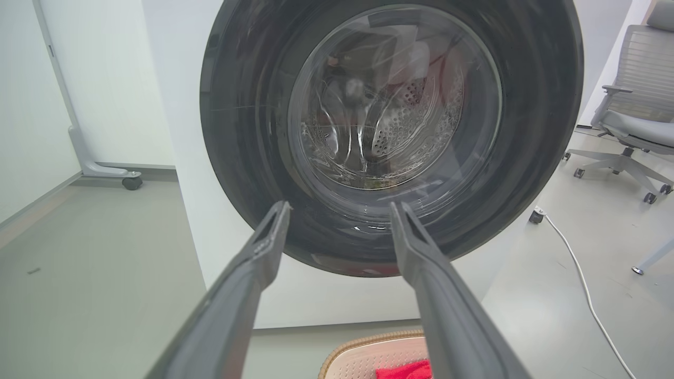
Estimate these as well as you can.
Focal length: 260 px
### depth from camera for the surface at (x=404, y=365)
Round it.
0.46 m

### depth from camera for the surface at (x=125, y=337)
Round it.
0.53 m

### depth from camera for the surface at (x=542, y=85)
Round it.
0.32 m

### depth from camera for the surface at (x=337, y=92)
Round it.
0.35 m

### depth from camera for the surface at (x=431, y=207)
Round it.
0.42 m

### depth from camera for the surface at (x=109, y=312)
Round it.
0.58 m

